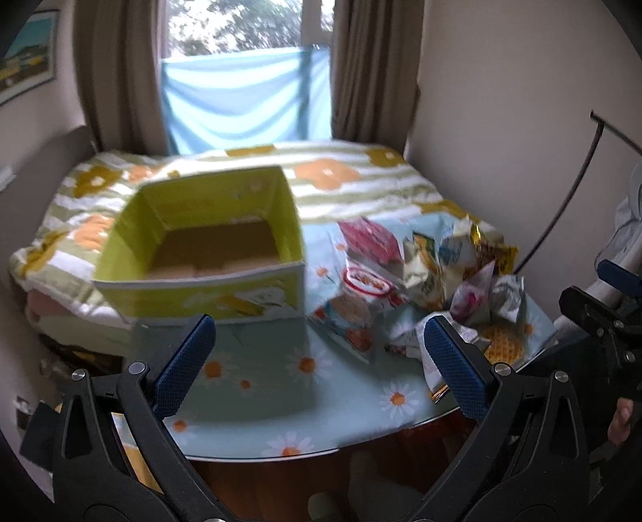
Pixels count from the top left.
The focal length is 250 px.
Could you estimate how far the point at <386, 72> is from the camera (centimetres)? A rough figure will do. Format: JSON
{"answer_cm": 122}

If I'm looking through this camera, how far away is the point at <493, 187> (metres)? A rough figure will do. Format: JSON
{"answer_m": 0.86}

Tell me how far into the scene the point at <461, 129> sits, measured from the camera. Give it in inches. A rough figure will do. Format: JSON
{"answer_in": 39}

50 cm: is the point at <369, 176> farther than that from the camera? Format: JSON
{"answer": true}

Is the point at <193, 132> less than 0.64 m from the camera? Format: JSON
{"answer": false}

